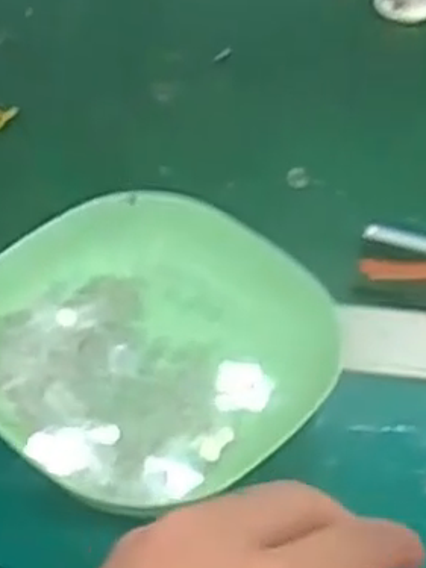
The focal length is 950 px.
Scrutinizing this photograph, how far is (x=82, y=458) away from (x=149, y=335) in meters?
0.071

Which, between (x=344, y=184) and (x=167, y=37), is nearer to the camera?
(x=344, y=184)

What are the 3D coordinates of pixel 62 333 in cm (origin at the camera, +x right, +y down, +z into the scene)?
(-6.4, 2.1, 40.1)

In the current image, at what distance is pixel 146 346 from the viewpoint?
1.327ft

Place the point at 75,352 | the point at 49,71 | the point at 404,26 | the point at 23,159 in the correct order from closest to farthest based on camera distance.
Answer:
the point at 75,352
the point at 23,159
the point at 49,71
the point at 404,26

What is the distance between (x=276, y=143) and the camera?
535mm

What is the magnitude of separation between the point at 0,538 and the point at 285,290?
159 millimetres

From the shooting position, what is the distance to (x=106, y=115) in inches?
21.16

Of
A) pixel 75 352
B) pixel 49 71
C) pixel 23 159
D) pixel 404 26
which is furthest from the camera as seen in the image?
pixel 404 26

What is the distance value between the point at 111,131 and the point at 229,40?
0.364 ft

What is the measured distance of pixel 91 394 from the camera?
15.09 inches

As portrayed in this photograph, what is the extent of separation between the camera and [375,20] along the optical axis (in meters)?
0.627

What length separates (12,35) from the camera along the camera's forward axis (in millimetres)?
587

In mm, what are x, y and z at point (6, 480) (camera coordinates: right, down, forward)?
(-80, 77, 360)

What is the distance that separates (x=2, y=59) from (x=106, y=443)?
0.291 m

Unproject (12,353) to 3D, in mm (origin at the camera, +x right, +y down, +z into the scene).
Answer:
(-83, 29, 389)

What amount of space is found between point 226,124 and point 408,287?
0.157m

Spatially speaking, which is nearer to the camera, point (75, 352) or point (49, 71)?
point (75, 352)

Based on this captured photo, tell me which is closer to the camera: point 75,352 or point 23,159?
point 75,352

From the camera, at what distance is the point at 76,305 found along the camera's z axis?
1.358 feet

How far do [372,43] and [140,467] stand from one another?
0.348 metres

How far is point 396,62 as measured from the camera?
0.595m

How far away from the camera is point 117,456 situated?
363 mm
